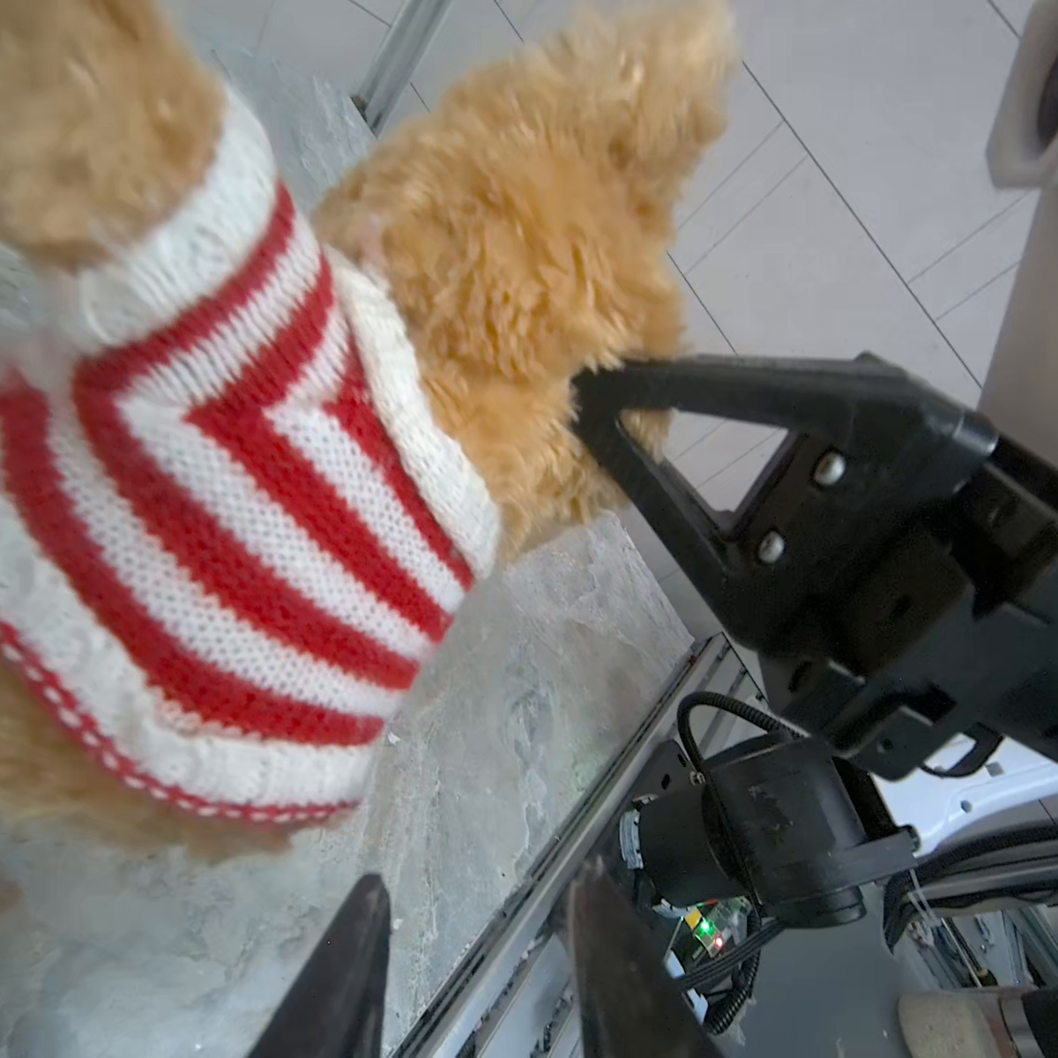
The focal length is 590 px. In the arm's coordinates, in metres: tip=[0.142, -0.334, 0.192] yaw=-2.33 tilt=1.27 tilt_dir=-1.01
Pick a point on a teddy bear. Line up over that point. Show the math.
Teddy bear: at (534, 230)
Where the gripper would land: (135, 1022)
Gap right in the picture ≈ -0.023 m, after correcting for the viewing angle (in raw pixels, the point is right of the landing spot)
Gap up in the picture ≈ 0.109 m
Picture right, in the arm's axes = (cos(yaw), sin(yaw)) = (cos(-2.33), sin(-2.33)) = (-0.688, -0.725)
Picture up, in the arm's axes = (-sin(yaw), cos(yaw)) = (0.725, -0.688)
Move = gap right * picture right + gap up * picture up = -0.023 * (-0.688, -0.725) + 0.109 * (0.725, -0.688) = (0.095, -0.058) m
New position = tip + move = (0.142, -0.334) + (0.095, -0.058) = (0.237, -0.392) m
Length of the move = sqrt(0.095^2 + (-0.058)^2) = 0.111 m
Lined up to begin with (within 0.02 m)? 0.111 >= 0.02, so no
